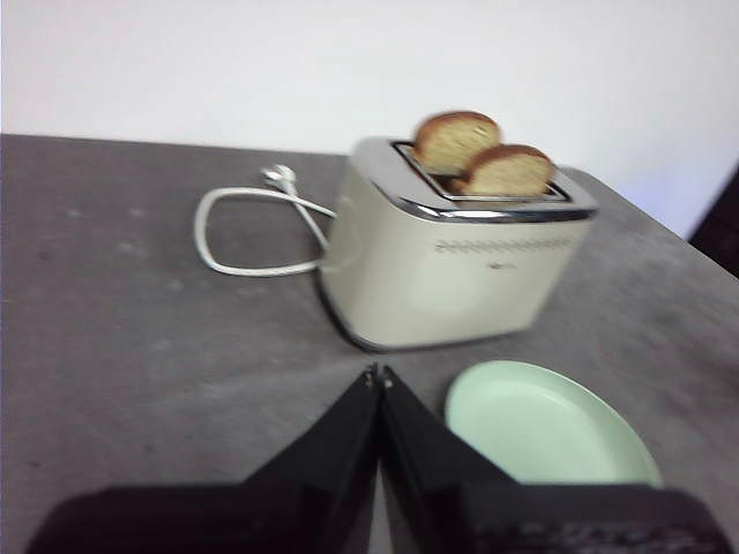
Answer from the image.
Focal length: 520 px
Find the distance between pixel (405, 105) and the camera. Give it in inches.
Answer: 37.0 inches
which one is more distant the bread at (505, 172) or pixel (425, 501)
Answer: the bread at (505, 172)
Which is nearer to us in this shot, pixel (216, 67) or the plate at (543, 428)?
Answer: the plate at (543, 428)
